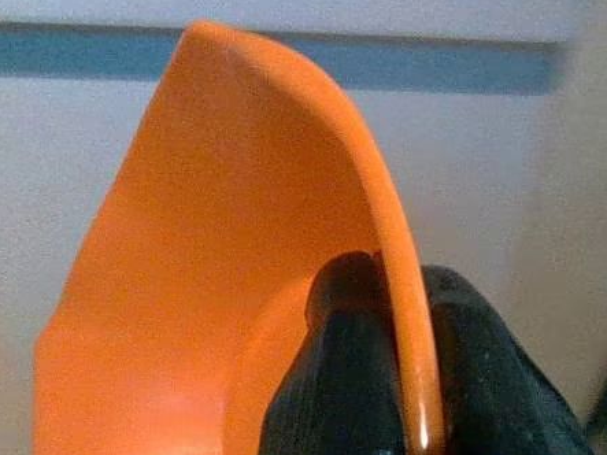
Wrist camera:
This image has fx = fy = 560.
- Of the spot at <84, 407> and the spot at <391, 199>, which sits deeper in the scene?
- the spot at <84, 407>
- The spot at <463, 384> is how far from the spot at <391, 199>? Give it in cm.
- 2.7 cm
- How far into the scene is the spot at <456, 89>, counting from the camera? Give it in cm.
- 31.0 cm
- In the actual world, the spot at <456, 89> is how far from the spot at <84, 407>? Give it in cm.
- 24.3 cm
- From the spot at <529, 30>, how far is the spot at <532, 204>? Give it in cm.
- 11.3 cm
